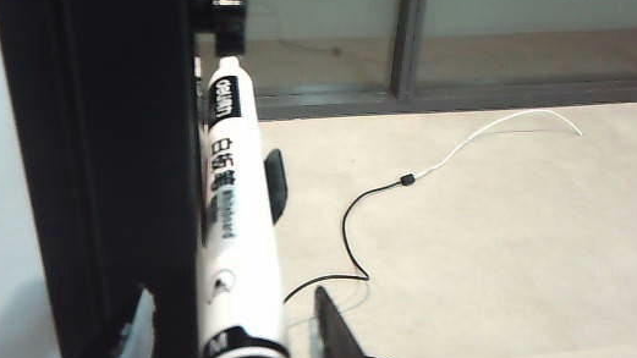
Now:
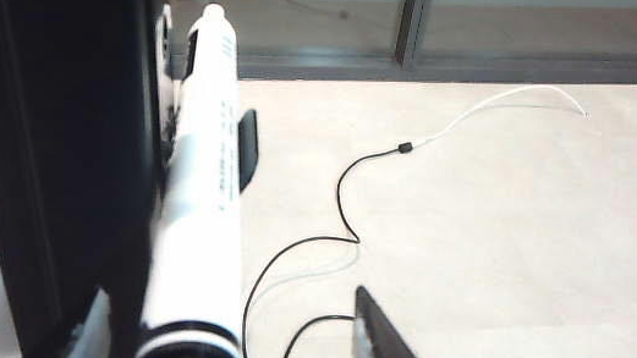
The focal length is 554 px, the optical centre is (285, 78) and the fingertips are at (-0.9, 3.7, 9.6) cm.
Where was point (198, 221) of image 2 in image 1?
[243, 252]
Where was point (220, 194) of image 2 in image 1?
[258, 228]
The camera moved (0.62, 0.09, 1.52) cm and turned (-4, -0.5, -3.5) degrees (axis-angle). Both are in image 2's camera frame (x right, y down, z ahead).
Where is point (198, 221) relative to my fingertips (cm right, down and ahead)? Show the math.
Match in image 1: (243, 252)
Lens distortion: small
Corrected for the turn = (243, 252) rotated by (4, 0.5, 3.5) degrees = (239, 208)
Parallax in x = 239 − 198 = 41 px
Pixels from centre = 239 − 285 = -46 px
Depth = (focal length × move right − pixels from centre × move ahead) ÷ parallax = (554 × 0.62 − (-46) × 1.52) ÷ 41 = (343.48 − (-69.92)) ÷ 41 = 413.4 ÷ 41 = 10.1 cm
Right of the camera = (x − centre x) × depth ÷ focal length = (198 − 285) × 10.1 ÷ 554 = -1.6 cm
Down from the camera = (y − centre y) × depth ÷ focal length = (221 − 78) × 10.1 ÷ 554 = 2.6 cm
From the fingertips = (right, down, depth) − fingertips = (-1.6, 2.6, 10.1) − (-0.9, 3.7, 9.6) = (-0.7, -1.1, 0.5) cm
Between the fingers? maybe
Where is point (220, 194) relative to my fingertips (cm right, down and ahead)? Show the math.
Match in image 1: (258, 228)
Lens distortion: small
Corrected for the turn = (258, 228) rotated by (4, 0.5, 3.5) degrees = (255, 185)
Parallax in x = 255 − 220 = 35 px
Pixels from centre = 255 − 285 = -30 px
Depth = (focal length × move right − pixels from centre × move ahead) ÷ parallax = (554 × 0.62 − (-30) × 1.52) ÷ 35 = (343.48 − (-45.6)) ÷ 35 = 389.08 ÷ 35 = 11.1 cm
Right of the camera = (x − centre x) × depth ÷ focal length = (220 − 285) × 11.1 ÷ 554 = -1.3 cm
Down from the camera = (y − centre y) × depth ÷ focal length = (194 − 78) × 11.1 ÷ 554 = 2.3 cm
From the fingertips = (right, down, depth) − fingertips = (-1.3, 2.3, 11.1) − (-0.9, 3.7, 9.6) = (-0.4, -1.4, 1.5) cm
Between the fingers? no
